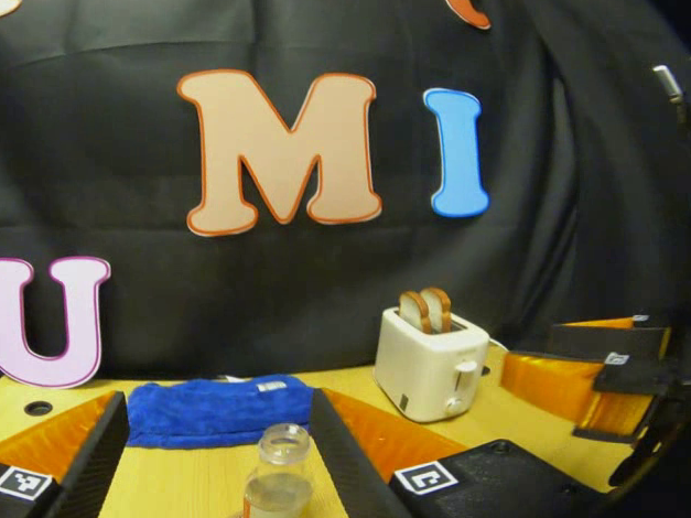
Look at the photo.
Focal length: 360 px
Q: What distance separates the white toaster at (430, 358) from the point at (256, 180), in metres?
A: 0.408m.
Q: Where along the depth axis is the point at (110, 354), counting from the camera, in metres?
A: 0.517m.
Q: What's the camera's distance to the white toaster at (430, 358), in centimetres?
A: 48.6cm.
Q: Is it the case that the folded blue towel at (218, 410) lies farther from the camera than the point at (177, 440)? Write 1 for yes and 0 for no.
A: 1
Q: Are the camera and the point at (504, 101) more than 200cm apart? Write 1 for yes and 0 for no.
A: 0
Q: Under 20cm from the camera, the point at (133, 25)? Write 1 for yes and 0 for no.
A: 0
